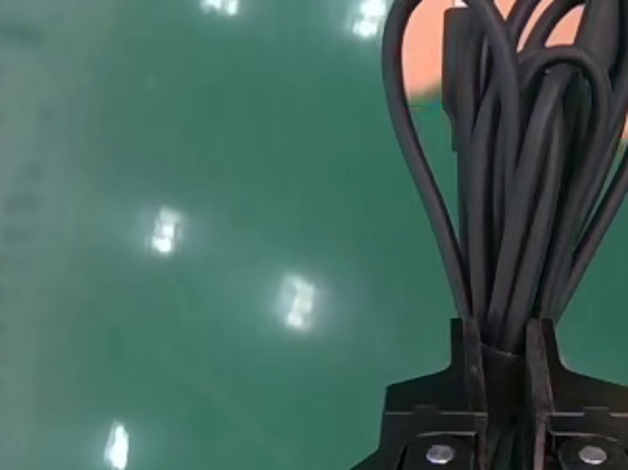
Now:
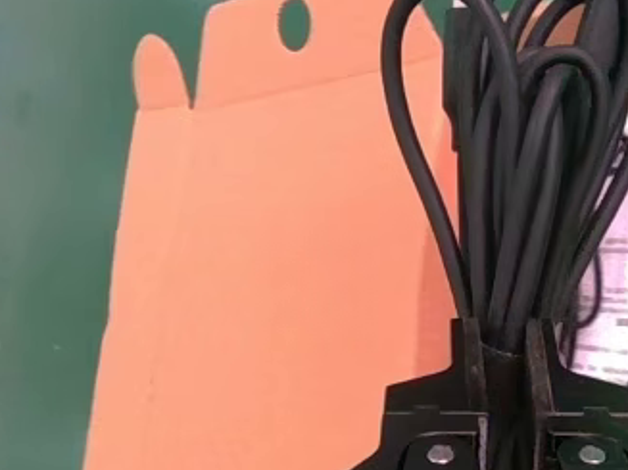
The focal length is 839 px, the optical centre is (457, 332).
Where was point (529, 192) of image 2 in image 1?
moved
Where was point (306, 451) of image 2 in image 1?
out of view
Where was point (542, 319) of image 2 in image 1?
on the gripper
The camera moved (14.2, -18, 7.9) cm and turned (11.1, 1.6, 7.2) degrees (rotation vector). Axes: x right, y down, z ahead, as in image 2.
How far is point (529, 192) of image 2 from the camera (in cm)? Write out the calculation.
Same point in image 1: it moved, so can't triangulate
Depth by eye ≈ 15.7 cm
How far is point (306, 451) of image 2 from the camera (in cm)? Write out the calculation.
Same point in image 1: out of view, so can't triangulate
Depth by eye ≈ 34.8 cm
